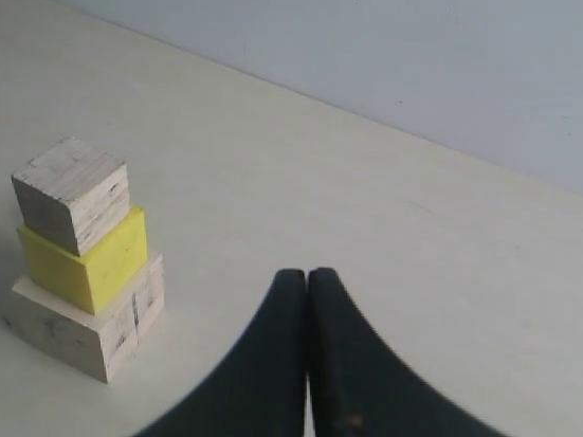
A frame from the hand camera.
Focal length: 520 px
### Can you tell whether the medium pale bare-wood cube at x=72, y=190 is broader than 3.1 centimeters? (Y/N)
Y.

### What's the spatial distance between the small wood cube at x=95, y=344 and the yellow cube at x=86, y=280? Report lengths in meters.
0.062 meters.

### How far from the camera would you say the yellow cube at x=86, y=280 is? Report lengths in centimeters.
36.0 centimeters.

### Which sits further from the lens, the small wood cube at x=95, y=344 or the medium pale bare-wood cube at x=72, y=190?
The small wood cube.

